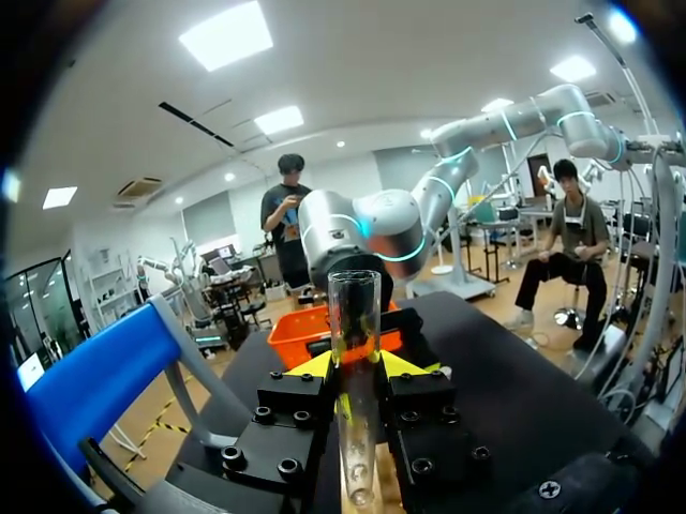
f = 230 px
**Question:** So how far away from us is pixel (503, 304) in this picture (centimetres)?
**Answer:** Roughly 186.3 cm from the viewpoint.

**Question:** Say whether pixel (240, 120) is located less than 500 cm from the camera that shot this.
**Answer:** yes

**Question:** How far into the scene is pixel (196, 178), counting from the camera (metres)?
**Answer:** It's 3.159 m away.

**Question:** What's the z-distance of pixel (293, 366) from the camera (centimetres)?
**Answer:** Roughly 45.7 cm.

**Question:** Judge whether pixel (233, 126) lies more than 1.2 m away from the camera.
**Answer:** yes

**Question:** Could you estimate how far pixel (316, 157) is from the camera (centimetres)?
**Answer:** 457.4 cm.

